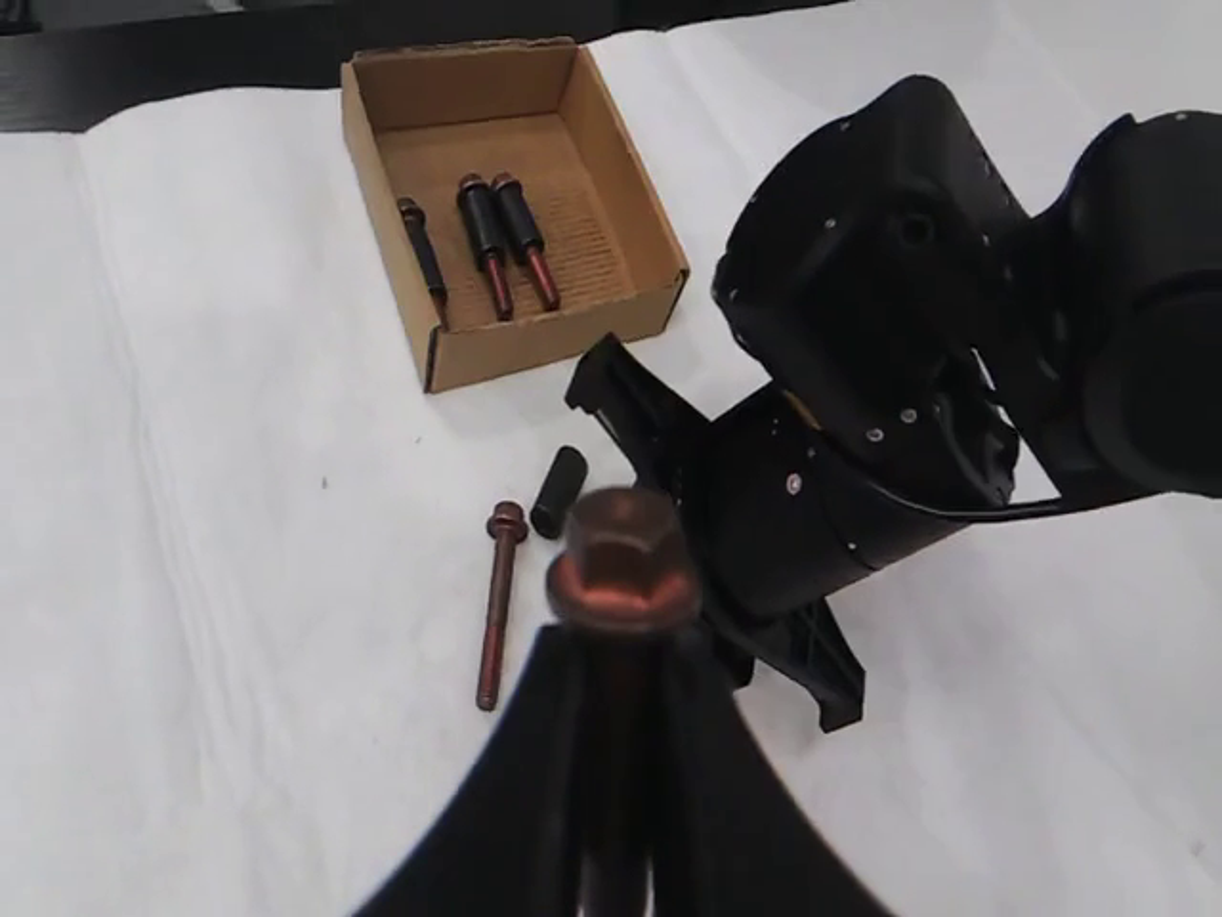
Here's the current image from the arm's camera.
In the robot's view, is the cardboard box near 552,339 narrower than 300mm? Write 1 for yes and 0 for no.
1
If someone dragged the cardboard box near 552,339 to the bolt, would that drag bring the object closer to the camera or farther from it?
closer
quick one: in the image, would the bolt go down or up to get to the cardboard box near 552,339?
up
